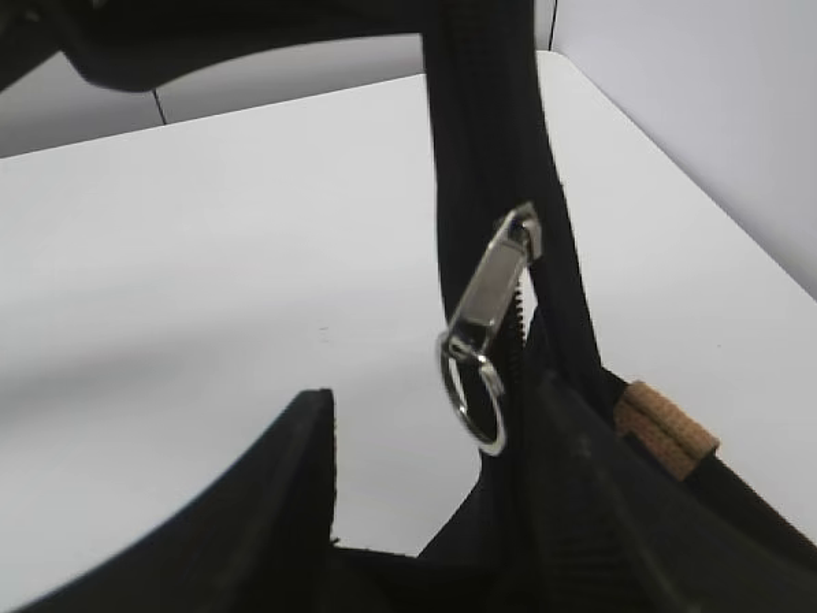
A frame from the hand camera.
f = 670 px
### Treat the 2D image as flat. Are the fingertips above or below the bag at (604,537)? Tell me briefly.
In the 2D image, the fingertips are above the bag at (604,537).

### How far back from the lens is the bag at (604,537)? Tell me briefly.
7.9 cm, roughly.

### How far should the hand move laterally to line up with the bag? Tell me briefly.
1.9 cm to the right or so.

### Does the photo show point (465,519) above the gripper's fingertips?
No.

